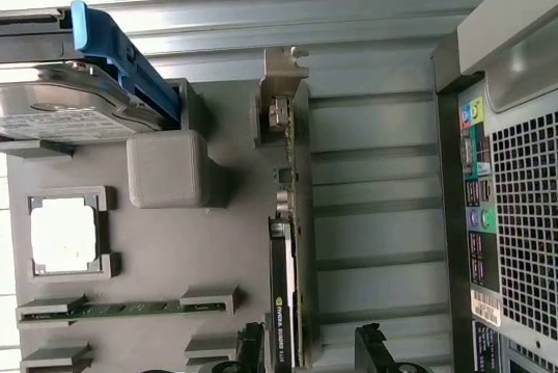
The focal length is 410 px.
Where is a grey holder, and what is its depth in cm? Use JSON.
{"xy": [171, 171], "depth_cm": 15.4}
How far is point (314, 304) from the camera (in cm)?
29.7
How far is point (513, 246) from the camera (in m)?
0.23
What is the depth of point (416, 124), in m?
0.30
